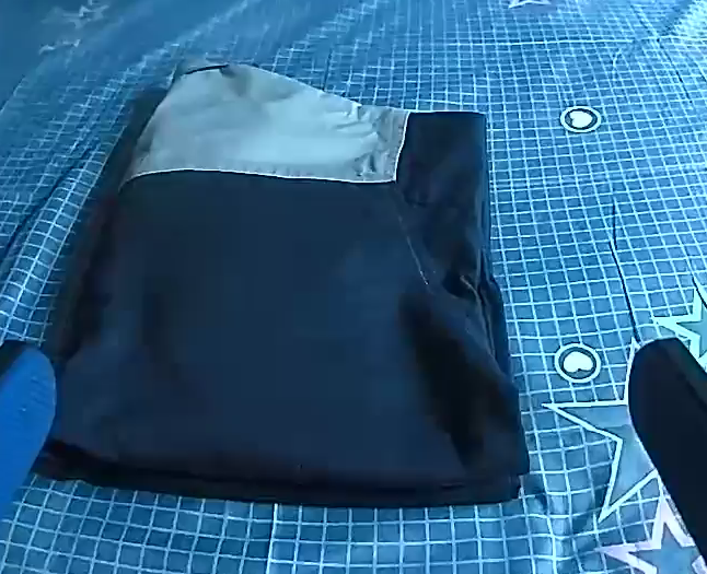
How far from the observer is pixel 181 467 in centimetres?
31.2

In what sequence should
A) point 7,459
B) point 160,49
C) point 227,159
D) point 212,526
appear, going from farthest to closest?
point 160,49 > point 227,159 > point 212,526 > point 7,459

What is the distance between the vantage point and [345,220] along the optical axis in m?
0.408

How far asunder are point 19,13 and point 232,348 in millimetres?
630

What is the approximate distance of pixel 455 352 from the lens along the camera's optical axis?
341 millimetres

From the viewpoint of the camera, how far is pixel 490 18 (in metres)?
0.629

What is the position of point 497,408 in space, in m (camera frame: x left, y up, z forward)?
(-0.069, -0.060, 0.317)

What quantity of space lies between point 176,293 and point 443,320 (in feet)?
0.493

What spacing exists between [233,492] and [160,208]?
0.194 metres

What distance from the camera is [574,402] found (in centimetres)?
34.6

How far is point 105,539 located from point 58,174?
0.325 m

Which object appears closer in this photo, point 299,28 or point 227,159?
point 227,159

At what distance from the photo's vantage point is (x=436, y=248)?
0.393 metres

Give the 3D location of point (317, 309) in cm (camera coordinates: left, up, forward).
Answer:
(1.9, -1.3, 36.6)

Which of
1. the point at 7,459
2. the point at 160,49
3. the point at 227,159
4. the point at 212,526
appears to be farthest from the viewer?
the point at 160,49

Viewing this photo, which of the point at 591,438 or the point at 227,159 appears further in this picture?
the point at 227,159

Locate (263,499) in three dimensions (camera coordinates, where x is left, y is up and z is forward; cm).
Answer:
(4.3, -10.6, 32.0)

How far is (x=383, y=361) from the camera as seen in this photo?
0.346 m

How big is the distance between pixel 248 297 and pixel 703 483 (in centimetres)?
30.9

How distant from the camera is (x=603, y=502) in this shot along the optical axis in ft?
1.009

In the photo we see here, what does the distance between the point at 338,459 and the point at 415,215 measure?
0.166 m

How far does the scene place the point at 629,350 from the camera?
365 mm
